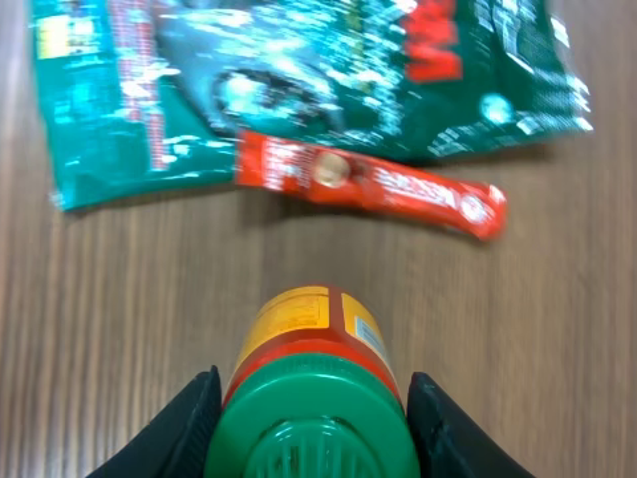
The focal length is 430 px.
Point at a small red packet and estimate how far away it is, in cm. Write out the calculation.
Location: (324, 174)
Endpoints: (239, 156), (504, 215)
Size in the image = sqrt((504 - 239)**2 + (215 - 156)**2) = 271 px
Real size ~ 15.0 cm
Depth = focal length * real size / size in the image = 430 * 15.0 / 271 = 23.8 cm
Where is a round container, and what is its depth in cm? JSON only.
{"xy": [312, 422], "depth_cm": 7.2}
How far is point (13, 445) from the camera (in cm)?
23.6
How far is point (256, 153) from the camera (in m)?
0.222
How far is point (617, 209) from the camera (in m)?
0.259
